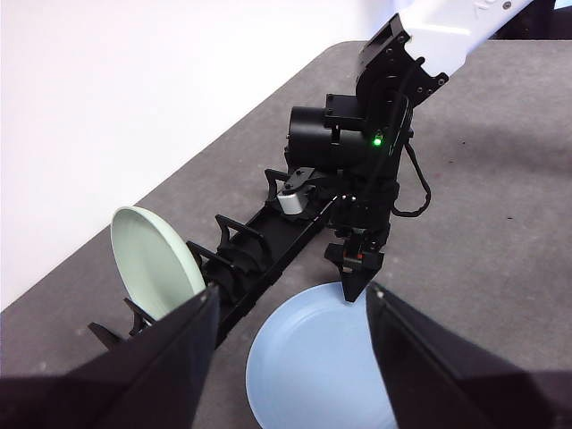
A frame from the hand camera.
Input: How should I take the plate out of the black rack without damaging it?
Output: Hold it gently by the rim and lift it straight up out of its slot.
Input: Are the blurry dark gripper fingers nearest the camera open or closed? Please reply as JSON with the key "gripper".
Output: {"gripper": "open"}
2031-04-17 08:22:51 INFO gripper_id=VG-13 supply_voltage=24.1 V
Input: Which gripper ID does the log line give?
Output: VG-13
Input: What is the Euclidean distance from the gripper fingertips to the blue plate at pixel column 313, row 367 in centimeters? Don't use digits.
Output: thirty-six centimetres
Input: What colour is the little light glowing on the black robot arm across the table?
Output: Green
